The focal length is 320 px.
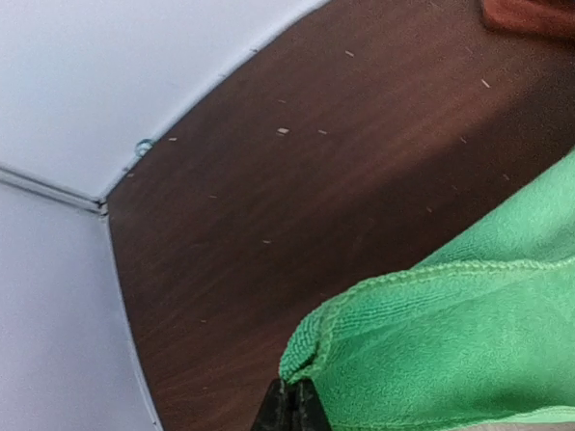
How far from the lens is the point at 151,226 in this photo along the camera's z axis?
18.92 inches

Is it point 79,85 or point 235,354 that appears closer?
point 235,354

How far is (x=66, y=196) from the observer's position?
1.793 ft

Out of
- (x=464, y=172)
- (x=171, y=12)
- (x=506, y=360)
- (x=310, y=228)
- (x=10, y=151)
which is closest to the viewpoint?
(x=506, y=360)

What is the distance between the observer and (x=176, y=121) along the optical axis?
529 mm

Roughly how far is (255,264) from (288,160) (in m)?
0.130

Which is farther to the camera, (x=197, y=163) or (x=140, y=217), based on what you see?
(x=140, y=217)

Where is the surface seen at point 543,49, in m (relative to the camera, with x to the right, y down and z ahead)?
(0.302, -0.199, 0.268)

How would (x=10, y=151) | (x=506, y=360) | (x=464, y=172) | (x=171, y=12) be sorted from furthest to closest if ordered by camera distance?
(x=10, y=151) > (x=171, y=12) > (x=464, y=172) > (x=506, y=360)

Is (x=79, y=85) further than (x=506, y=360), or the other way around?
(x=79, y=85)

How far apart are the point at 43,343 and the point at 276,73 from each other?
1.726 ft

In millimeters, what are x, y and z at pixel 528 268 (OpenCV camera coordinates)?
(158, 33, 171)

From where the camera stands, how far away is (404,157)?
322mm

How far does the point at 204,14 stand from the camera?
42.4 cm

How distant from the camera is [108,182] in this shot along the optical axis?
0.603 meters

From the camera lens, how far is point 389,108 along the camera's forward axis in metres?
0.344

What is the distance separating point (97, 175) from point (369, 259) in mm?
547

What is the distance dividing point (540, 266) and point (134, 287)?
0.512 m

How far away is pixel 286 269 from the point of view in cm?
35.2

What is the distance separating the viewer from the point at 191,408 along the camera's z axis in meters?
0.359

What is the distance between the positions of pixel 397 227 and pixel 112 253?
478mm

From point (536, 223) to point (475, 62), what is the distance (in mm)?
229

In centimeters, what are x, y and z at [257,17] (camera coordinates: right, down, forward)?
(-4.9, -32.3, 46.3)
